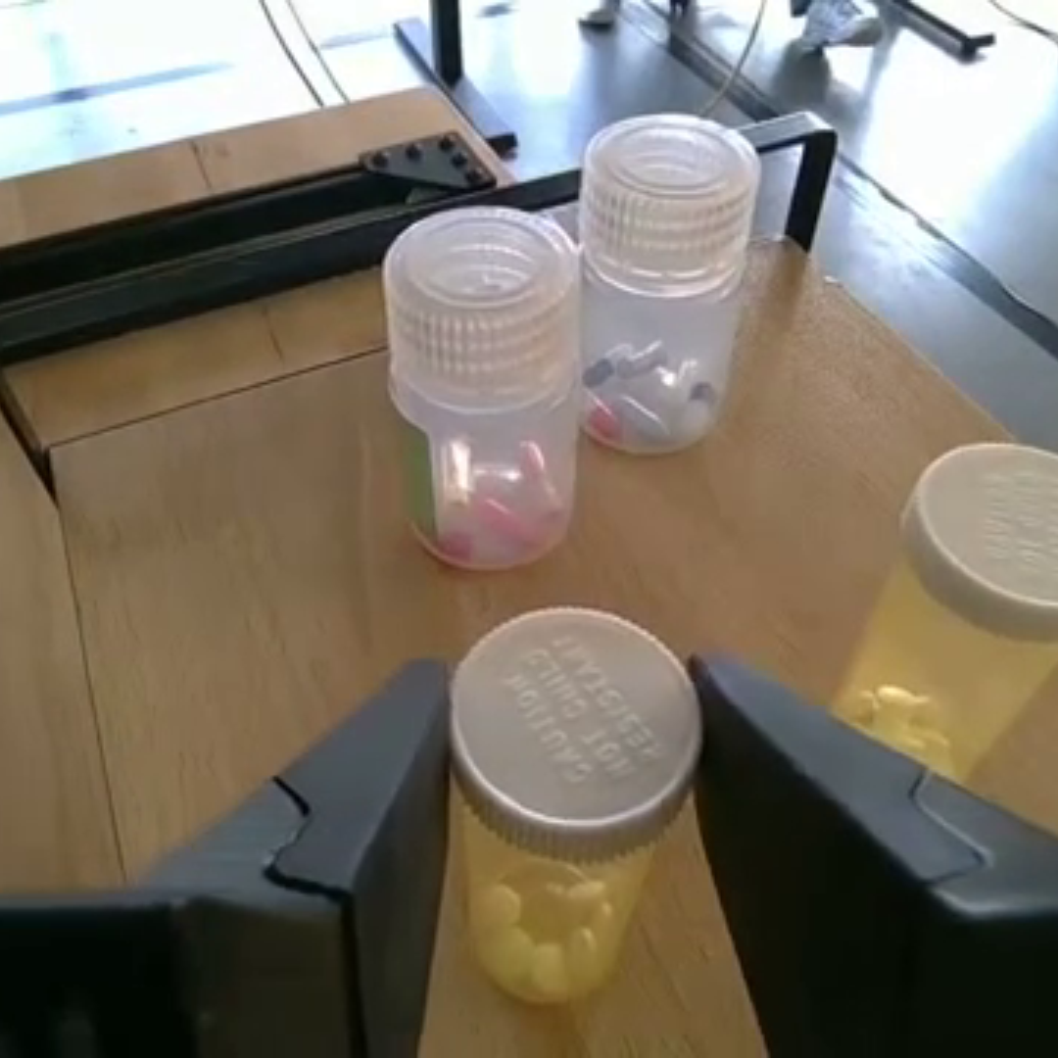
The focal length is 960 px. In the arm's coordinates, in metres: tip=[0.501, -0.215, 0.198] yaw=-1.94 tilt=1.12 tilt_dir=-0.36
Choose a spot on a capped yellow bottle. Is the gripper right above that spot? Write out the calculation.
Capped yellow bottle: at (559, 794)
Where the gripper would land: (582, 692)
Offset right in the picture ≈ -0.003 m
Offset up in the picture ≈ -0.017 m
Picture right, in the arm's axes = (cos(yaw), sin(yaw)) = (cos(-1.94), sin(-1.94)) = (-0.361, -0.933)
Picture up, in the arm's axes = (-sin(yaw), cos(yaw)) = (0.933, -0.361)
Move = offset right × picture right + offset up × picture up = -0.003 × (-0.361, -0.933) + (-0.017) × (0.933, -0.361) = (-0.015, 0.009) m
New position = tip + move = (0.501, -0.215) + (-0.015, 0.009) = (0.486, -0.206) m
Length of the move = √((-0.015)² + 0.009²) = 0.017 m
Lined up (within 0.02 m)? 0.017 < 0.02, so yes
